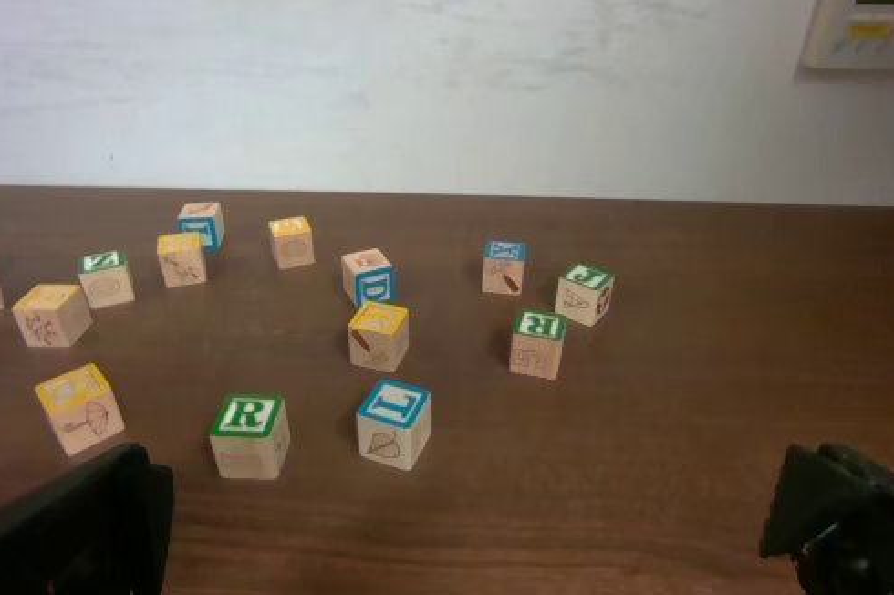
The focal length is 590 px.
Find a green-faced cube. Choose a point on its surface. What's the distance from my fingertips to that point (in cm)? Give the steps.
Where the fingertips would meet: pixel (442, 481), depth ≈ 9.5 cm
Green-faced cube: pixel (252, 431), depth ≈ 29.3 cm
Forward = object depth − fingertip depth = 29.3 − 9.5 = 19.8 cm
Right of the fingertips ≈ -9.5 cm
Down from the fingertips ≈ 4.8 cm
Distance = √(forward² + right² + down²) = √(19.8² + (-9.5)² + 4.8²) = 22.5 cm
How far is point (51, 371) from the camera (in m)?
0.382
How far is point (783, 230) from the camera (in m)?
0.588
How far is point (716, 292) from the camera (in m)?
0.485
